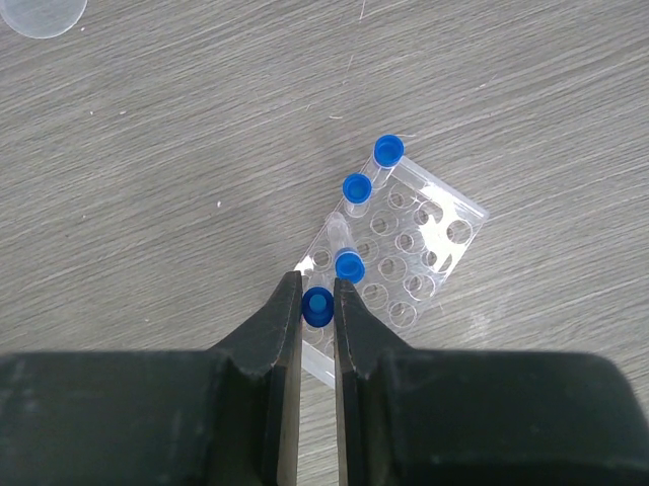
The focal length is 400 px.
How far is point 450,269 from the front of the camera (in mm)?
256

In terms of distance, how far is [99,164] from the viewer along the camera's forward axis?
26.6 centimetres

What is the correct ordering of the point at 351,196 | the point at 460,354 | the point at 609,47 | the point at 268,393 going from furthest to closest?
the point at 609,47 > the point at 351,196 > the point at 268,393 > the point at 460,354

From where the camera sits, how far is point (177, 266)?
0.861 feet

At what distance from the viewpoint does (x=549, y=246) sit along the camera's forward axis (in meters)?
0.25

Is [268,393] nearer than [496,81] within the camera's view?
Yes

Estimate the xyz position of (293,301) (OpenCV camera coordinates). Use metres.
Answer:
(-0.010, 0.017, 0.118)

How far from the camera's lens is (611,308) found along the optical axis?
0.25 m

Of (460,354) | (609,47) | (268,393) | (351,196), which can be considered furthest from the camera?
(609,47)

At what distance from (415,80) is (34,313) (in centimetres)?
29.8

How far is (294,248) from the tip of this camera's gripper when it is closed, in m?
0.11

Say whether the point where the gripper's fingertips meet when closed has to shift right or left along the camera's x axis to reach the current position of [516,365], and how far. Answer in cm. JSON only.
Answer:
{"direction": "right", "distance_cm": 1.9}

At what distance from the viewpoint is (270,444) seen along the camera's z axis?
6.4 cm

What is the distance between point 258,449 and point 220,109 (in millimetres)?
242

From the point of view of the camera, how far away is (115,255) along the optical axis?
0.26 m

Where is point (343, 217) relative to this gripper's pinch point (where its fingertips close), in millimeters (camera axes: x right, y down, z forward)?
(14, -34, 106)

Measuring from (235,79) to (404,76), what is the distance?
0.11m

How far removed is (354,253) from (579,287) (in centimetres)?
17.1

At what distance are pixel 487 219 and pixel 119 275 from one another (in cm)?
24.5

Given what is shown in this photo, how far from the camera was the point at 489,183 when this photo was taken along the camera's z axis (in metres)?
0.26

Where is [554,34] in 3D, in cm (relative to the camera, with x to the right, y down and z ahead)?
(14.9, -13.6, 25.6)

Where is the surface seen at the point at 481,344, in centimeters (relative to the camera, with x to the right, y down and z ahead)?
(10.0, 6.6, 25.5)

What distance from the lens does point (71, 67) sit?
26.7 centimetres

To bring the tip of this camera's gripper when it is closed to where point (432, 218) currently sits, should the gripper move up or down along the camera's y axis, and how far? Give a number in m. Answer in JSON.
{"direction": "up", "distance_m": 0.034}

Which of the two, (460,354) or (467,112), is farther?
(467,112)

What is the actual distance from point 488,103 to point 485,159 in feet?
0.12

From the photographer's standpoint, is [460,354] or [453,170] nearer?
[460,354]
